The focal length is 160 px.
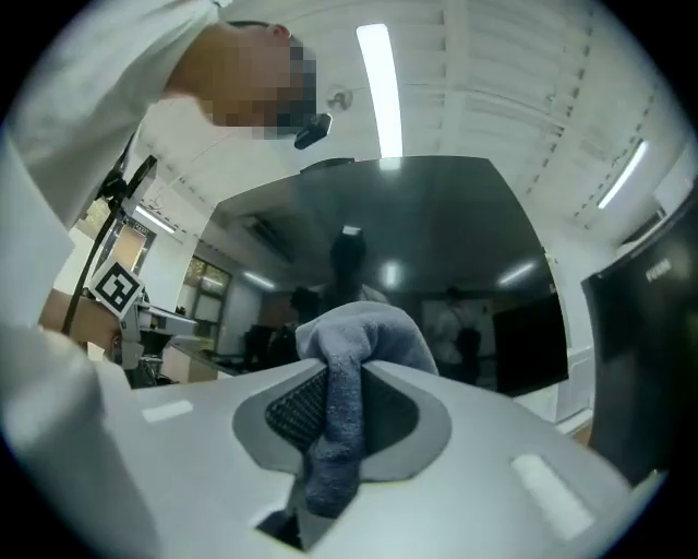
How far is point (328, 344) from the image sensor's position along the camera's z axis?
0.094m

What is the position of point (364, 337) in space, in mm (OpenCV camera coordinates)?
(10, 38, 96)

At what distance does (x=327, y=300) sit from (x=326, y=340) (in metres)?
0.182

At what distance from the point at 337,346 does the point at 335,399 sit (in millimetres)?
31

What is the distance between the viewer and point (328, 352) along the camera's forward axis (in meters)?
0.091

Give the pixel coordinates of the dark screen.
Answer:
(416, 250)

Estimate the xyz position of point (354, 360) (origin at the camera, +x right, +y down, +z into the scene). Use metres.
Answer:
(0.004, 0.049, 0.089)

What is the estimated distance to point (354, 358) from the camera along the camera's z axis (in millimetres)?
89

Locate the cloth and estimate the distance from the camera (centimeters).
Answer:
(346,378), 8.4 centimeters

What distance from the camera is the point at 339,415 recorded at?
79 mm

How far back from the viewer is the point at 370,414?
0.083 metres

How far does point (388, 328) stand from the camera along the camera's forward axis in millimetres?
102

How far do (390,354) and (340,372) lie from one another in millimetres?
38

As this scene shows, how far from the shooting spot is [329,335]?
0.096m

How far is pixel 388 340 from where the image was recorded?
0.335ft
